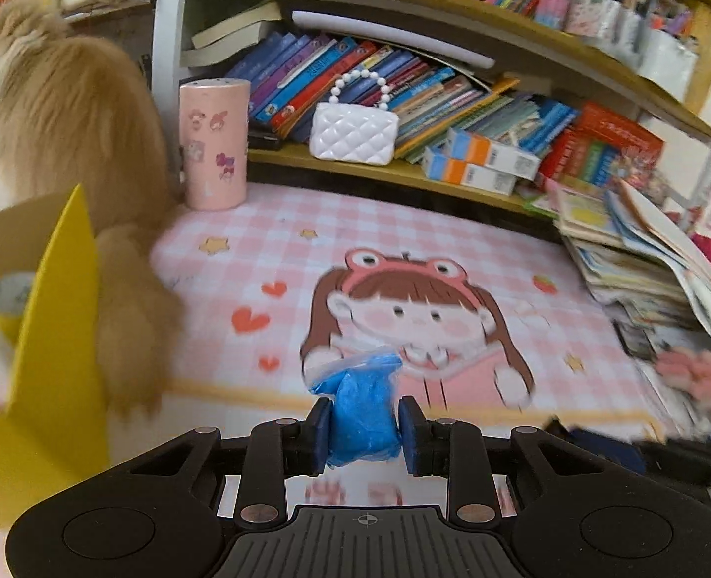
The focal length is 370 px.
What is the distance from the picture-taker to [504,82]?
50.0cm

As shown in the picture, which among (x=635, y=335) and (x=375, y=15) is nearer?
(x=635, y=335)

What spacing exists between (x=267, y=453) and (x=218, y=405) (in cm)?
18.1

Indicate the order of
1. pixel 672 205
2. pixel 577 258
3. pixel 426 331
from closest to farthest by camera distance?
pixel 426 331 → pixel 577 258 → pixel 672 205

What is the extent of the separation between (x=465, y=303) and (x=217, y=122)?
1.142ft

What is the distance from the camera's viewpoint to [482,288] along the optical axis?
0.41 m

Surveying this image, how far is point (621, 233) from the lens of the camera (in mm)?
378

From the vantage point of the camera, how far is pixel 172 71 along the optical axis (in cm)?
42.4

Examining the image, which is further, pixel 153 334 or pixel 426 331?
pixel 426 331

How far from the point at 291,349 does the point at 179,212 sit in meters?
0.27

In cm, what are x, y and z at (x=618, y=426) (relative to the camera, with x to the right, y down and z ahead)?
(25.3, 12.8, 27.1)

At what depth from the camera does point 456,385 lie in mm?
289

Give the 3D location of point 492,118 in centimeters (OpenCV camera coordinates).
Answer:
(22.0, -28.5, 53.3)

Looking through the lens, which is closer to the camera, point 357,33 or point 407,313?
point 407,313

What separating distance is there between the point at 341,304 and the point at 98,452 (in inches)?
9.57

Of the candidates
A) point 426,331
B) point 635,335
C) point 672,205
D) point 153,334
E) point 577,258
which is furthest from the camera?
point 672,205

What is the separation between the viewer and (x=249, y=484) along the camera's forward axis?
0.219 ft

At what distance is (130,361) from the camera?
228 mm

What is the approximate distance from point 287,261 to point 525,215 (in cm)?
41.7

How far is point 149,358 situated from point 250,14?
1.657ft

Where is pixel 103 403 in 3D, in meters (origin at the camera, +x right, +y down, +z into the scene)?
(-0.180, 0.077, 0.209)

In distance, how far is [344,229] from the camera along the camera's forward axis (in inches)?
17.98

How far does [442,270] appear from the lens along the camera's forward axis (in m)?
0.42
